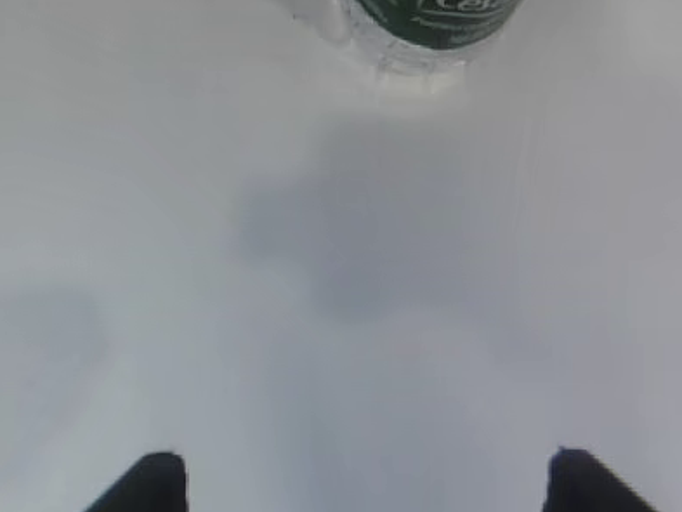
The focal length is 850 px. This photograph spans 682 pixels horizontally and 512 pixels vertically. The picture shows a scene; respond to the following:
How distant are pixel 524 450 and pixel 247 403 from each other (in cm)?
8.3

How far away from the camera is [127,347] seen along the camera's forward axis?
0.236 m

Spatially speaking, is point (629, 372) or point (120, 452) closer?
point (120, 452)

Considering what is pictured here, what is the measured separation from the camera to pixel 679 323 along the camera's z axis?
0.865ft

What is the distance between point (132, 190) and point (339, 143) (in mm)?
61

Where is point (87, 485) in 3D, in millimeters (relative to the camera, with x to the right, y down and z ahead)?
(-68, 62, 229)

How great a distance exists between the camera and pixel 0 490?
226 mm

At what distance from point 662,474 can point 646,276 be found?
6.0 cm

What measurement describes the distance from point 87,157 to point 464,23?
0.109 m

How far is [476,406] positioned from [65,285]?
4.80 inches

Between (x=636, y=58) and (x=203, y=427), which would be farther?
(x=636, y=58)

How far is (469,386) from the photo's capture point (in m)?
0.250

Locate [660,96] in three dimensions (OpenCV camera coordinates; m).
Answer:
(0.101, -0.050, 0.273)

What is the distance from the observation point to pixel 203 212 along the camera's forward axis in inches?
9.63

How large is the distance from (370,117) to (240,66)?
0.041 m

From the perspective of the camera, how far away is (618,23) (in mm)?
274

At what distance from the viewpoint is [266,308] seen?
24.4 cm

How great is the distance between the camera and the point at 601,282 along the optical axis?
26.1cm

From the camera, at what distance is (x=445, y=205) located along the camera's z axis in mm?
257

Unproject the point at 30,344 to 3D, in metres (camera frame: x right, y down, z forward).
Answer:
(-0.084, 0.024, 0.232)

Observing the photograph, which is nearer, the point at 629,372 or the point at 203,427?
the point at 203,427
